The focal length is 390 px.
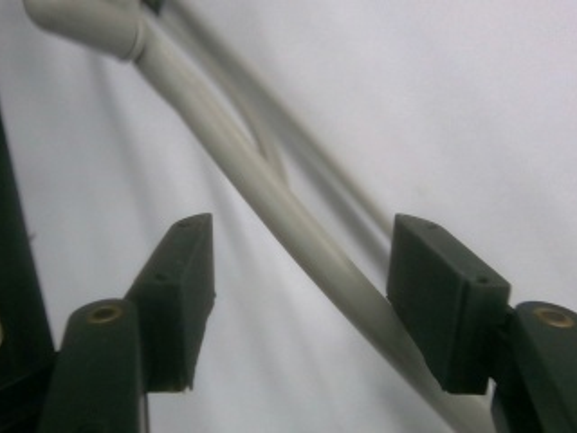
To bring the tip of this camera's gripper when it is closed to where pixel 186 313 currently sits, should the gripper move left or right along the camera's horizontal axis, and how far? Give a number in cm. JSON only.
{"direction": "left", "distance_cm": 2.2}

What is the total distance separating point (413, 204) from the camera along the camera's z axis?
204 millimetres

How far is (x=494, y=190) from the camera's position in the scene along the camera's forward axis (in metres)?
0.207

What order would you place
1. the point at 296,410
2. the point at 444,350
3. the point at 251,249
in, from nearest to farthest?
the point at 444,350, the point at 296,410, the point at 251,249

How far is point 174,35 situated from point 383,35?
0.125m

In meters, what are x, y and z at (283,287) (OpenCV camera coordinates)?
(-0.002, 0.034, 0.190)

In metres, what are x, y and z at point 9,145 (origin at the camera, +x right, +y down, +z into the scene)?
(-0.155, -0.040, 0.208)

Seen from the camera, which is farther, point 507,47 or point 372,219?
point 507,47

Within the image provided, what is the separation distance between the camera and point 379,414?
17.5cm

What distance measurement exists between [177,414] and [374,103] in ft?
0.610

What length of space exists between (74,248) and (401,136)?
0.180 metres

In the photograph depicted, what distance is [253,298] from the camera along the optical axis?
18.8 cm

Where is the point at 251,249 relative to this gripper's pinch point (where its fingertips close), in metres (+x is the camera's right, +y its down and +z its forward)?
(-0.021, 0.010, 0.082)

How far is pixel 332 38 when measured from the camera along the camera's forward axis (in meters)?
0.232

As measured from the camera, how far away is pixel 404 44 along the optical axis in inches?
9.15

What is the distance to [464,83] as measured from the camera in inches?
8.89

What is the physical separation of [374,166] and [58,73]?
0.621ft

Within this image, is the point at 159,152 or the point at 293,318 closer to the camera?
the point at 293,318

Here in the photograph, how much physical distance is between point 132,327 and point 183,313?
0.011 meters

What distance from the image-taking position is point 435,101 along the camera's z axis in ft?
0.728

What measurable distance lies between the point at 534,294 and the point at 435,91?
0.117 meters

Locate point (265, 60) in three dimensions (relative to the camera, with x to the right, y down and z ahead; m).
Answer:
(-0.013, -0.090, 0.226)

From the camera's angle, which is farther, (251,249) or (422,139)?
(422,139)

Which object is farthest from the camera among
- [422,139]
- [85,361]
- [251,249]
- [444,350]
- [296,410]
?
[422,139]

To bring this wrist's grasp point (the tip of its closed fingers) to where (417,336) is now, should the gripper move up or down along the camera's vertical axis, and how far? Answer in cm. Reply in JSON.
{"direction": "down", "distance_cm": 2.1}

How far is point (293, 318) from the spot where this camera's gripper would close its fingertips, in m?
0.084

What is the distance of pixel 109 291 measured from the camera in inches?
7.35
